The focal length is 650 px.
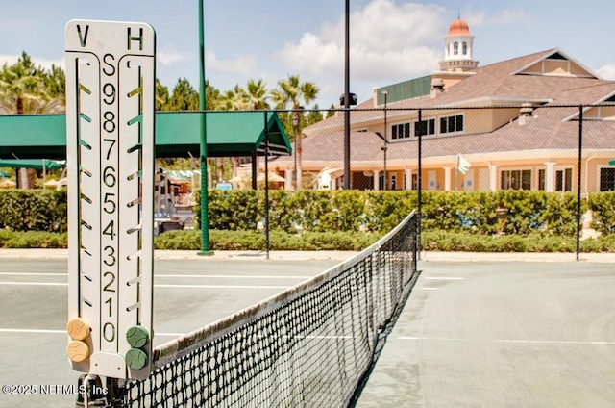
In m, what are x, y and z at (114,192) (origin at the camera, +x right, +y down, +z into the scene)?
(-0.66, -0.04, 2.25)

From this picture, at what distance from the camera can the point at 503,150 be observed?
1278 inches

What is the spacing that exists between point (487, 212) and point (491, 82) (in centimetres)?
2393

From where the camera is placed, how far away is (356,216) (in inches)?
745

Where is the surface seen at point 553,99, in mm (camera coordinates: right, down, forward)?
(14004, -5924, 37031)

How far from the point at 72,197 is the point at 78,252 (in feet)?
0.63

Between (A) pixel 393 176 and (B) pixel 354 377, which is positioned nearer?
(B) pixel 354 377

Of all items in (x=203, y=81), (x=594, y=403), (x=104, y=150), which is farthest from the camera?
(x=203, y=81)

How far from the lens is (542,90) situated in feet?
124

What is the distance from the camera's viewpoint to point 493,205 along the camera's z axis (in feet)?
59.6

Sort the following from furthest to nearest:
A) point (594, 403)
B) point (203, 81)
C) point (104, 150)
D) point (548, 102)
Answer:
point (548, 102) → point (203, 81) → point (594, 403) → point (104, 150)

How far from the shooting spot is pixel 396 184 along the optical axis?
41094 mm

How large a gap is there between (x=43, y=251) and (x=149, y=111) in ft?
56.3

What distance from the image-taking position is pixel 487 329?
29.3ft

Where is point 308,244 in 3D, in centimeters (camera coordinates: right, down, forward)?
(4, 113, 1800)

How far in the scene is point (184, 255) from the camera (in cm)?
1700

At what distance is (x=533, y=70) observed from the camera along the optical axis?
40.5 metres

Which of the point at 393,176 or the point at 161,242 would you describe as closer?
the point at 161,242

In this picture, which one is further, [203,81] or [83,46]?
[203,81]

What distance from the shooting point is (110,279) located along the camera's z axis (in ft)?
7.38

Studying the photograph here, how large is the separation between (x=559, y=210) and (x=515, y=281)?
5.78 metres

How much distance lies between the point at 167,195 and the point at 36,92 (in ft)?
88.7

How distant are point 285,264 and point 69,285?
1360 cm
